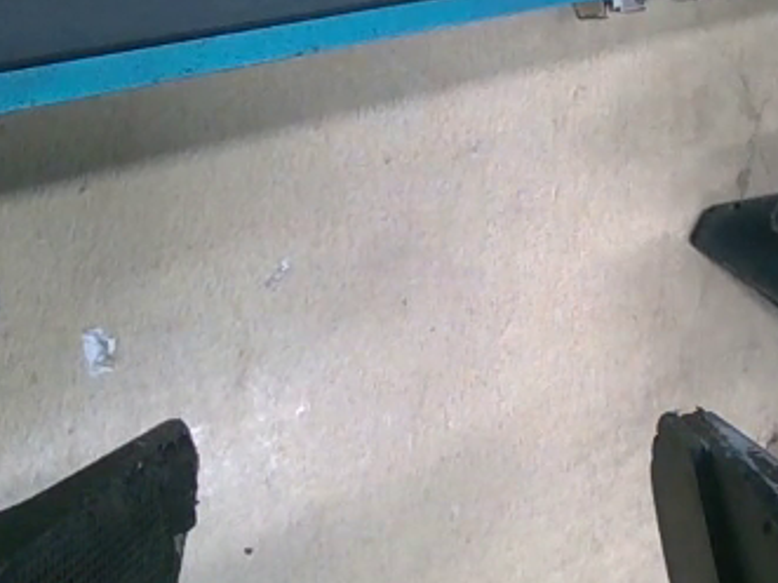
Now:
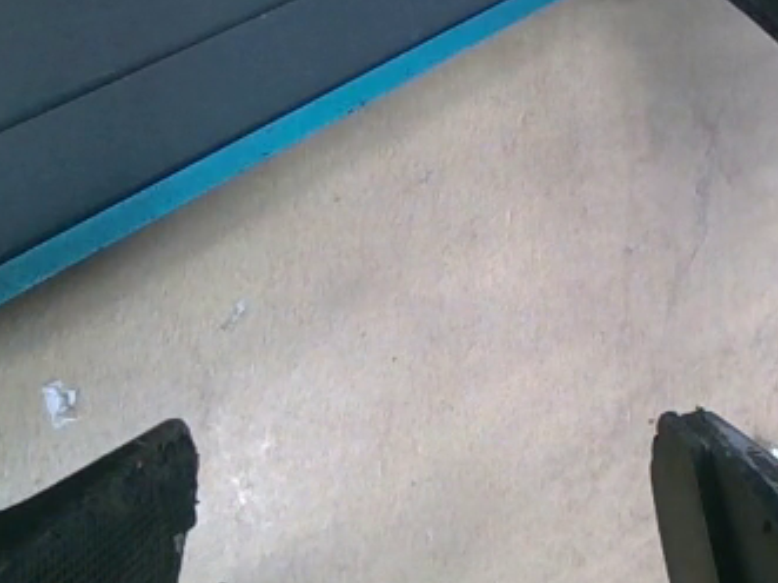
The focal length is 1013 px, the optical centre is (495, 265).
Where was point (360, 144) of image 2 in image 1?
[415, 106]
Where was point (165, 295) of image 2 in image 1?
[211, 246]
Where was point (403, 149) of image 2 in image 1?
[456, 114]
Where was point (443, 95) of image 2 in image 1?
[499, 62]
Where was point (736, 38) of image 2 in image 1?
out of view
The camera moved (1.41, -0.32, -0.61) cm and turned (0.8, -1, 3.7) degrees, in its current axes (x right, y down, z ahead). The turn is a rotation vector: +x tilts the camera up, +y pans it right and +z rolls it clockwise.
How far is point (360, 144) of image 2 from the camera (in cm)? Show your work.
Same point in image 1: (415, 106)
Lens distortion: small
With the camera's turn undone = (415, 106) rotated by (-0.8, 1, -3.7) degrees = (423, 126)
Shift in x = 423 - 360 = 63 px
Pixels from centre = 423 - 495 = -72 px
Depth = (focal length * move right - pixels from centre * move ahead) / shift = (1013 * 1.41 - (-72) * (-0.61)) / 63 = (1428.33 - 43.92) / 63 = 1384.41 / 63 = 22.0 cm
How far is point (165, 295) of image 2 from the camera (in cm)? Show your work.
Same point in image 1: (211, 246)
Lens distortion: small
With the camera's turn undone = (211, 246) rotated by (-0.8, 1, -3.7) degrees = (230, 278)
Shift in x = 230 - 165 = 65 px
Pixels from centre = 230 - 495 = -265 px
Depth = (focal length * move right - pixels from centre * move ahead) / shift = (1013 * 1.41 - (-265) * (-0.61)) / 65 = (1428.33 - 161.65) / 65 = 1266.68 / 65 = 19.5 cm
